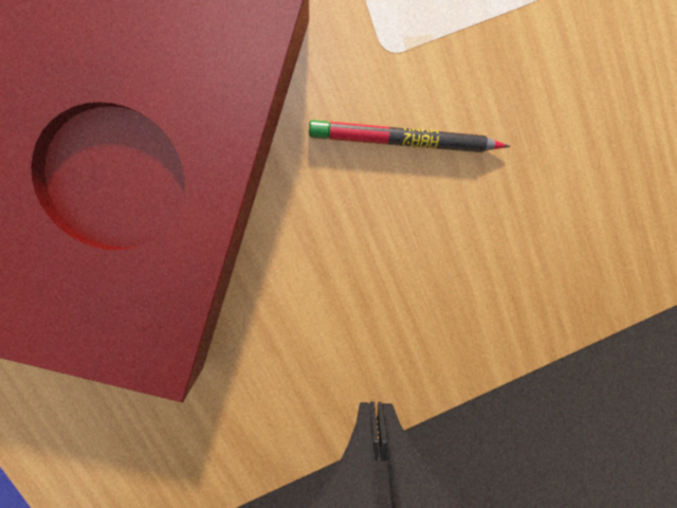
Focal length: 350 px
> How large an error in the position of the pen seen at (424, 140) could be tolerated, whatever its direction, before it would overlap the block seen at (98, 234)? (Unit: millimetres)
12 millimeters
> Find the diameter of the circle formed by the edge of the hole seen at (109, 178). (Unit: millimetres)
49 millimeters
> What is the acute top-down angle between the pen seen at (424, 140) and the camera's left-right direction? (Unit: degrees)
4°
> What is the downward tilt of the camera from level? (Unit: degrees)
79°
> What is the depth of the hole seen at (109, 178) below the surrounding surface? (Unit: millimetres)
6 millimeters
